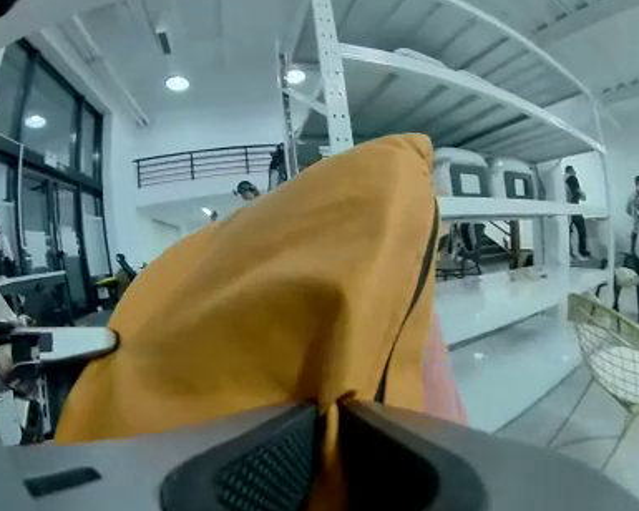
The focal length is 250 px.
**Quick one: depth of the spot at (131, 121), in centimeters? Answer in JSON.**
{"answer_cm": 497.5}

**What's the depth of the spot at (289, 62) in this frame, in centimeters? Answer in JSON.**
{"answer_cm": 106.9}

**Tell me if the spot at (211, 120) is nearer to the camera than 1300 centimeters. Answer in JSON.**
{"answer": true}

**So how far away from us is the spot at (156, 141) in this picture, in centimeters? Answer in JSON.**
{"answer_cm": 519.7}

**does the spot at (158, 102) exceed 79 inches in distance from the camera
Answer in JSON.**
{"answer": true}

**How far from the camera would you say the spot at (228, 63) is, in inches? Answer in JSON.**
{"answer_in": 179.6}

